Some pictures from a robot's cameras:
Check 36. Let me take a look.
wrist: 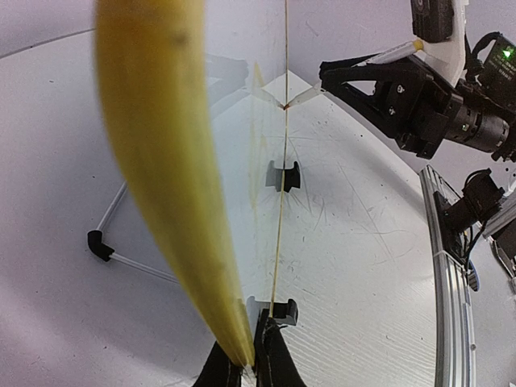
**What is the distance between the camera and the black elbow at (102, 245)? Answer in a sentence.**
The camera is 18 centimeters from the black elbow at (102, 245).

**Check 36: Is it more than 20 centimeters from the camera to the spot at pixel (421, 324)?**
yes

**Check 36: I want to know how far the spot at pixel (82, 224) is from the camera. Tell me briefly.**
Approximately 18 centimeters.

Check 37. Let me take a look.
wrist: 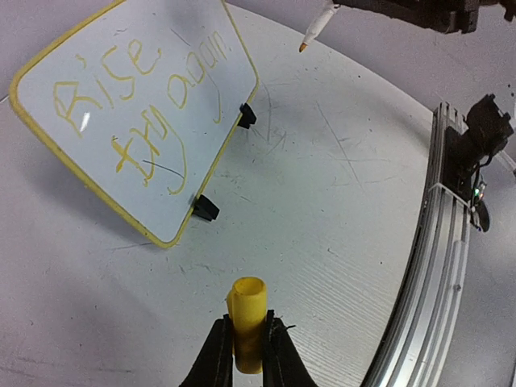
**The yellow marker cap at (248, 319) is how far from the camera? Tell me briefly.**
Estimated at 8 centimeters.

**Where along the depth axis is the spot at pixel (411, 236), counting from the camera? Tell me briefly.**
Maybe 35 centimeters.

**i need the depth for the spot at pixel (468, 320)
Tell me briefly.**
28 centimeters or so.

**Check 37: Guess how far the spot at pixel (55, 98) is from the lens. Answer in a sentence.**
It's 14 centimeters away.

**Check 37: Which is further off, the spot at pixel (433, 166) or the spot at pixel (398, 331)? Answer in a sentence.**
The more distant is the spot at pixel (433, 166).

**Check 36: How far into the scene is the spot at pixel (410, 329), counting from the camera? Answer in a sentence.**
It's roughly 27 centimeters from the lens.

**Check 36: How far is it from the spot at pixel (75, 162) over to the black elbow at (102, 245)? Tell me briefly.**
Straight line: 9 centimeters.

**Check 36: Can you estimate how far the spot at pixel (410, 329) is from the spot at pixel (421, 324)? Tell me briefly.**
Close to 3 centimeters.

